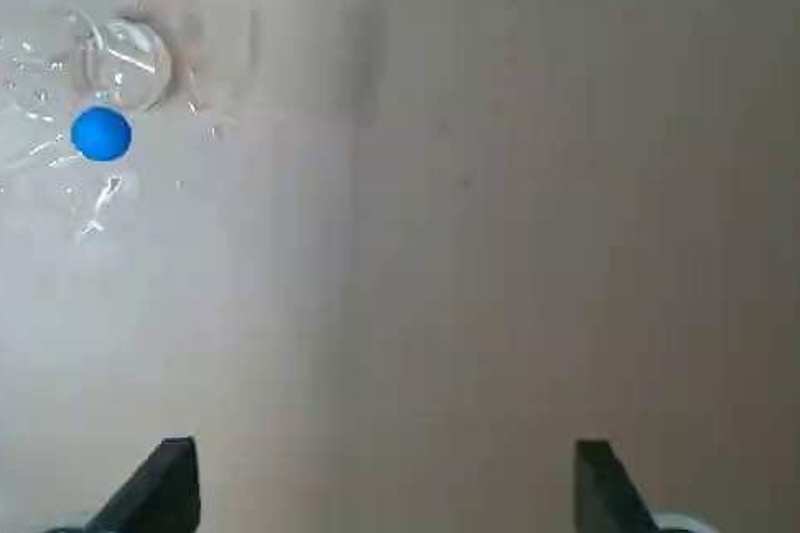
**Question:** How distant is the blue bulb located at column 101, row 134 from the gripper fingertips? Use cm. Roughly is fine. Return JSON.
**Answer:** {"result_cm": 32}

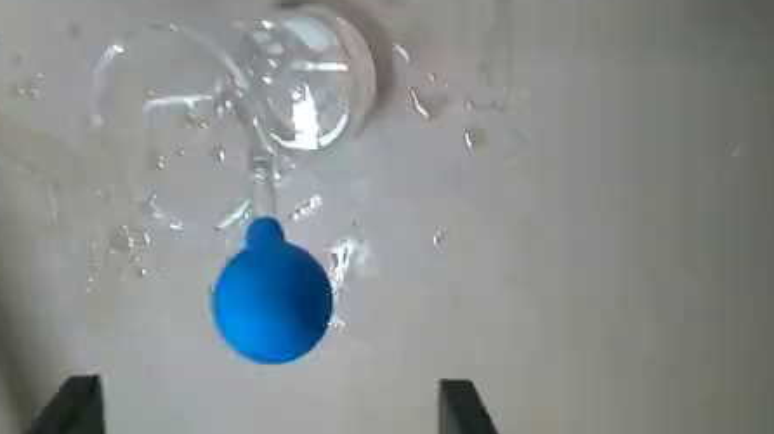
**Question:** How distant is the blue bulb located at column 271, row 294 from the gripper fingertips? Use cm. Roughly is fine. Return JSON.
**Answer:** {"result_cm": 3}

